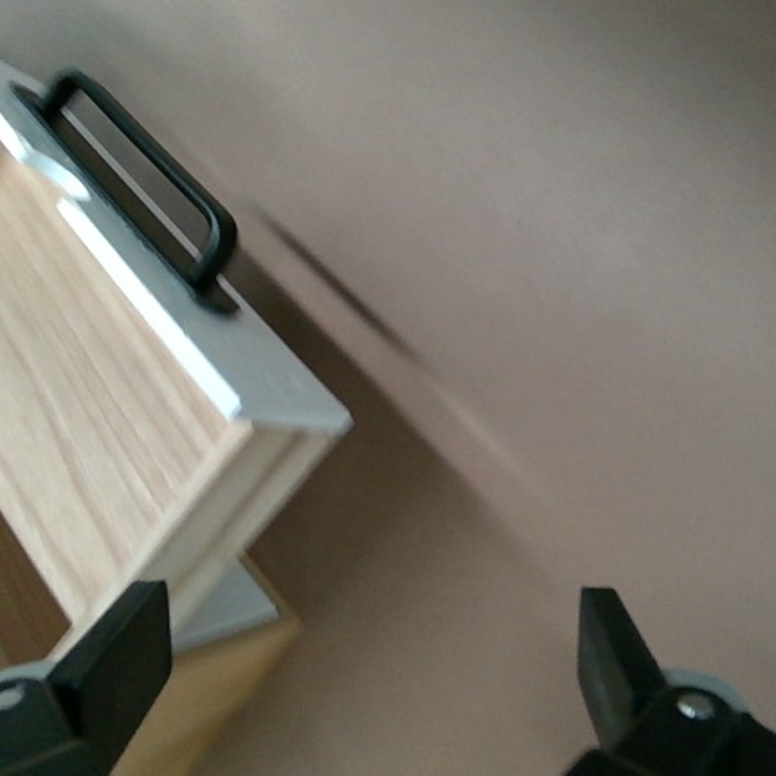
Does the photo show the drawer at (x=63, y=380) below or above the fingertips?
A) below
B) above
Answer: B
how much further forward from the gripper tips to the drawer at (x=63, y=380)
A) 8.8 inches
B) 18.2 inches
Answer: A
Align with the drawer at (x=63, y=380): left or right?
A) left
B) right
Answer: A
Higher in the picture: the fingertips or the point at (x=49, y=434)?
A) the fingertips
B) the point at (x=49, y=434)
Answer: B
